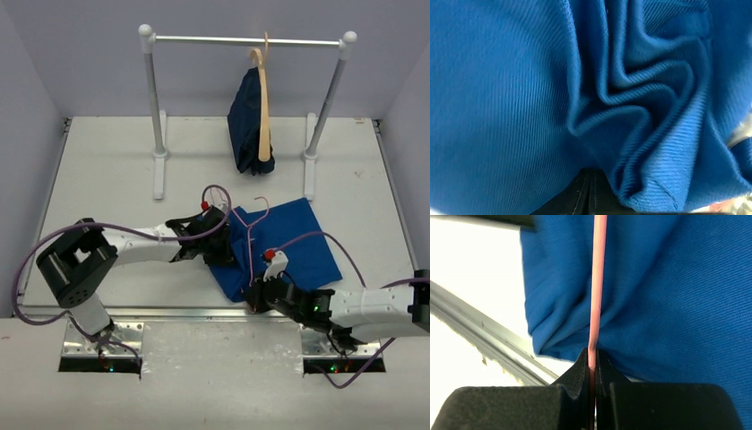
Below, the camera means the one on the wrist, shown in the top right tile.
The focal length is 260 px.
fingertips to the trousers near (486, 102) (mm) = 67
